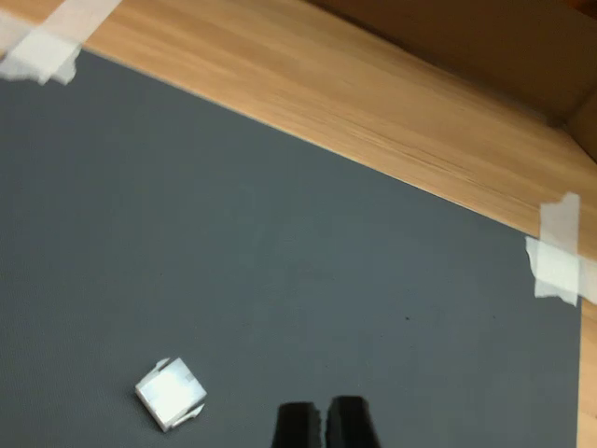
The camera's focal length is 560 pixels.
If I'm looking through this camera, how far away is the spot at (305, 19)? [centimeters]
46.5 cm
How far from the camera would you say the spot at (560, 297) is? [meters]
0.381 m
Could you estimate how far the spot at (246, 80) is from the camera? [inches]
16.2 in
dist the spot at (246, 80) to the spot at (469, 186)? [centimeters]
17.9 cm
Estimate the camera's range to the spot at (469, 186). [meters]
0.413 m
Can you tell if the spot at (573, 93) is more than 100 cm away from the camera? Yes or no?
no
